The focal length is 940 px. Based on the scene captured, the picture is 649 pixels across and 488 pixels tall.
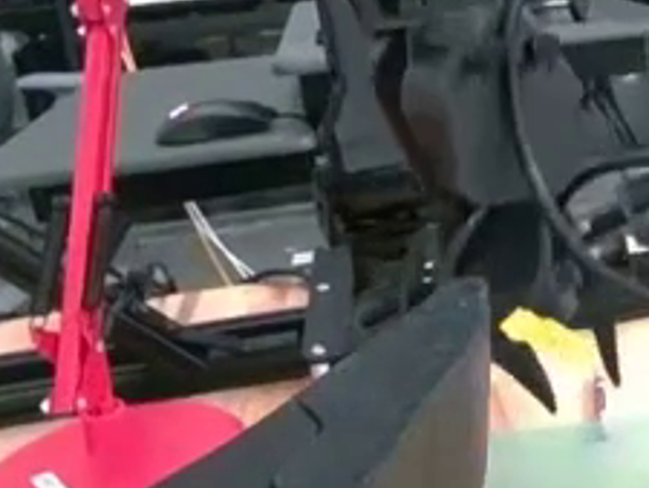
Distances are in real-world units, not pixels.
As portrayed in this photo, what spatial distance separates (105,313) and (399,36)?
0.243 meters

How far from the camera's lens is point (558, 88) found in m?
0.368

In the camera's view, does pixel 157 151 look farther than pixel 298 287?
Yes

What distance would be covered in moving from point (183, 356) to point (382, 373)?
587 millimetres

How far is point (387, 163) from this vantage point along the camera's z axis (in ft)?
1.970

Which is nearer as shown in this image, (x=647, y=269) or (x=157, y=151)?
(x=647, y=269)

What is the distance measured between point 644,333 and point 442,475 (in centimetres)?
57.3

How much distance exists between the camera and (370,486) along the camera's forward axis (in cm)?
6.4

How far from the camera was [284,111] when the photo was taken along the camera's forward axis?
1079 mm

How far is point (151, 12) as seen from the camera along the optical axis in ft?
11.008

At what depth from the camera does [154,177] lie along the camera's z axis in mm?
1039

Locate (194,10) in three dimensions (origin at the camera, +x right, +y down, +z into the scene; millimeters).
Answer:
(-423, -800, 3348)

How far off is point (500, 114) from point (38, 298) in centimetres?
29.2

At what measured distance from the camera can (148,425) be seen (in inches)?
22.74

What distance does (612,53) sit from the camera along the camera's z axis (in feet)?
3.236

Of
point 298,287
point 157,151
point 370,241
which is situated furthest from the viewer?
point 157,151

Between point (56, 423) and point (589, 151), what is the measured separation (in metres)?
0.417

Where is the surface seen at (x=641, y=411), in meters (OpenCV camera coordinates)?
(0.184, 0.100, 0.532)

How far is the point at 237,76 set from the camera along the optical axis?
129.1cm

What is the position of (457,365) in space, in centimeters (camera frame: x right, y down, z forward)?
(1.2, 1.1, 8.3)

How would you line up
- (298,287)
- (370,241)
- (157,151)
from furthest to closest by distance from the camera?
(157,151)
(298,287)
(370,241)

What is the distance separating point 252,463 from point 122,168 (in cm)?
99.5
